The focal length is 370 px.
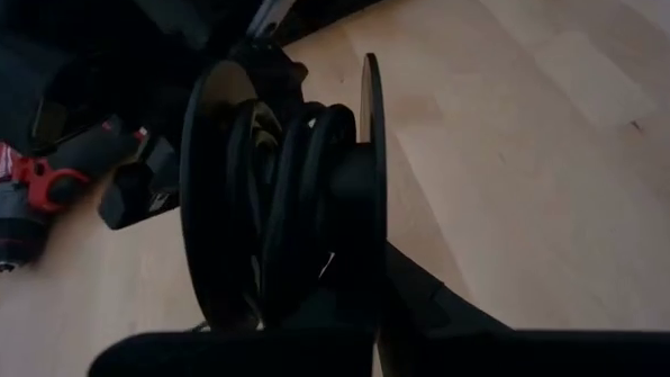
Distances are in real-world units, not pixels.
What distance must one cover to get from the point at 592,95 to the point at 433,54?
0.448 ft

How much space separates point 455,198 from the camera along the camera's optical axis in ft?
0.877

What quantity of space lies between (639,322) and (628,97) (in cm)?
16.0

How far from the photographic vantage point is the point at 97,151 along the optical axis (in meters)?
0.386

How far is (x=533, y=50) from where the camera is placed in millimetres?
307

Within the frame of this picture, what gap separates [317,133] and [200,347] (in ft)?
0.216

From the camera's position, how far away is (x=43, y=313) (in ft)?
1.135

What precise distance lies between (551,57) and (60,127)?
0.336m

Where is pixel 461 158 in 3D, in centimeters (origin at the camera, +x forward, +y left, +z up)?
(28.1, -9.8, 2.4)

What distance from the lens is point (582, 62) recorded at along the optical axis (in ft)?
0.939

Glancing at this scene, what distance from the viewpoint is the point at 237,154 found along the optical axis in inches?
3.79

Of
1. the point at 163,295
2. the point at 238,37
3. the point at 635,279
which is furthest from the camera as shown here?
the point at 163,295

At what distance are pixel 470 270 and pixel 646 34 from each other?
9.32 inches

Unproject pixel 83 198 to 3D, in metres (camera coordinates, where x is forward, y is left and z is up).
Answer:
(0.409, 0.283, -0.011)

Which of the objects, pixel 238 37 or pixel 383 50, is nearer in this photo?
pixel 238 37

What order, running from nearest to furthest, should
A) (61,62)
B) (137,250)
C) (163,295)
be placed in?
(61,62), (163,295), (137,250)

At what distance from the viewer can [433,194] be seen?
275 millimetres

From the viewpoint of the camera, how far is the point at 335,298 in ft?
0.222

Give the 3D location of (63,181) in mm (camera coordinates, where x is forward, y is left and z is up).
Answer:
(382, 286, 7)

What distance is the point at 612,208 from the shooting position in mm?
229

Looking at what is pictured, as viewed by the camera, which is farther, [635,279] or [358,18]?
[358,18]

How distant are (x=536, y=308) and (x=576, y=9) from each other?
26.4 centimetres
